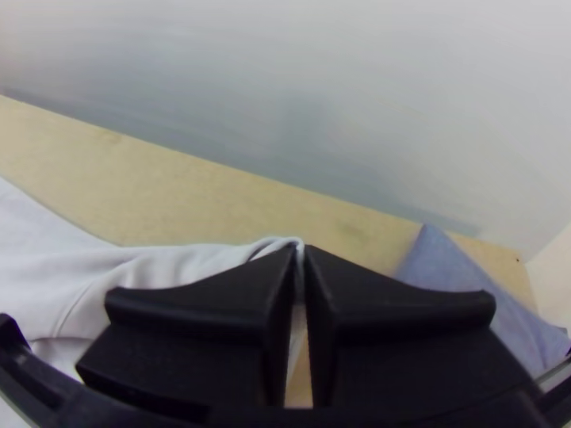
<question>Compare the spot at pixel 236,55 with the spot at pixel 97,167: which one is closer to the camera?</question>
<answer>The spot at pixel 97,167 is in front.</answer>
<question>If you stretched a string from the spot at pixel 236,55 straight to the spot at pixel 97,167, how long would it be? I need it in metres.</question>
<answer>It comes to 0.226 meters.</answer>
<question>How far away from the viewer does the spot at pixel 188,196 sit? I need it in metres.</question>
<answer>0.255 meters, roughly.</answer>
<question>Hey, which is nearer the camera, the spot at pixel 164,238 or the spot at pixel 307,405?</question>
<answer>The spot at pixel 307,405 is closest.</answer>
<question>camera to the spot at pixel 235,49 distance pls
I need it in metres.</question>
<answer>Depth: 0.308 meters.</answer>
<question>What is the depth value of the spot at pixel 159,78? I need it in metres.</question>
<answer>0.353 meters.</answer>
